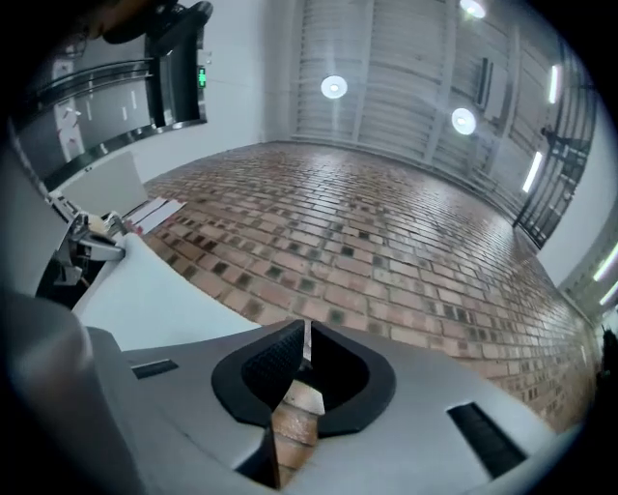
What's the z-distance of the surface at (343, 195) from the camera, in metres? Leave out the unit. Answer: 0.849
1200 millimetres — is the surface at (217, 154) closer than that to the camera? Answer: no
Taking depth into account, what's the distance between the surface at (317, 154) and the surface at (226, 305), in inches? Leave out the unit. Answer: 86.3
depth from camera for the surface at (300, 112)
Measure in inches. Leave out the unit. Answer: 123.7
